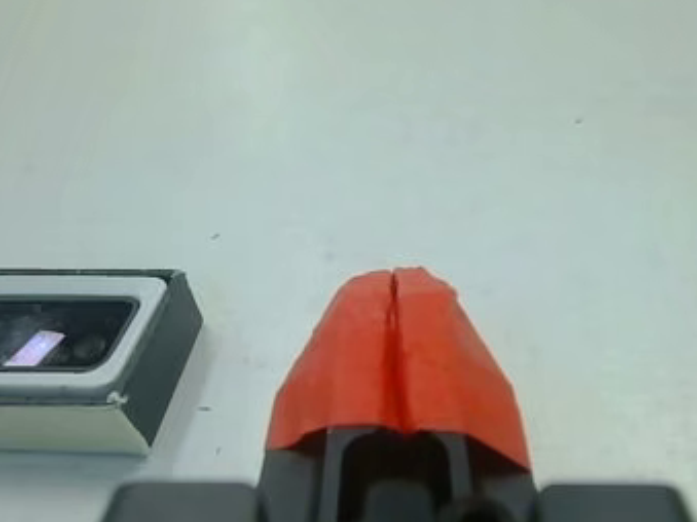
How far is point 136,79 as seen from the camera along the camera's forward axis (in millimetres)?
330

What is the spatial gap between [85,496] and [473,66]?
9.49 inches

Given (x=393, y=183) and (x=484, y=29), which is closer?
(x=393, y=183)

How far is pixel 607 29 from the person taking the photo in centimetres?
30.7

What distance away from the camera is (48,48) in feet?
1.246

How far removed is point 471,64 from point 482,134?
0.209ft

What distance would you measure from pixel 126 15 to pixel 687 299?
368mm

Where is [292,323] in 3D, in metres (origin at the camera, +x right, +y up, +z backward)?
(-0.016, -0.019, -0.180)

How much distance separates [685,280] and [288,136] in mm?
164

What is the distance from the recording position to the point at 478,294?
0.179 meters

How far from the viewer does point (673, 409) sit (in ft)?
0.459

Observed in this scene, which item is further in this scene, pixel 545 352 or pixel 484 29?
pixel 484 29

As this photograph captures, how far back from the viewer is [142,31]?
1.247 ft

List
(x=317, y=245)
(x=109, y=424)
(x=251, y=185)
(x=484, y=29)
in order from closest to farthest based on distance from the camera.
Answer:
(x=109, y=424)
(x=317, y=245)
(x=251, y=185)
(x=484, y=29)

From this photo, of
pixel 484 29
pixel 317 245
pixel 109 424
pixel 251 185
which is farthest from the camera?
pixel 484 29

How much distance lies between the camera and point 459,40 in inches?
12.58

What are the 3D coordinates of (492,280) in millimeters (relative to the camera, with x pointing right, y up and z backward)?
(43, -6, -184)

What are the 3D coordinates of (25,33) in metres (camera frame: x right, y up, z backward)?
(-0.194, 0.135, -0.404)

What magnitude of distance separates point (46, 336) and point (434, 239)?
0.116 m

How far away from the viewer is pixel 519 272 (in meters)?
0.184

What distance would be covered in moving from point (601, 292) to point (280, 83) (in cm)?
19.4

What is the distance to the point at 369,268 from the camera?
195 millimetres

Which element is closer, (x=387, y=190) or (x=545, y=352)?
(x=545, y=352)
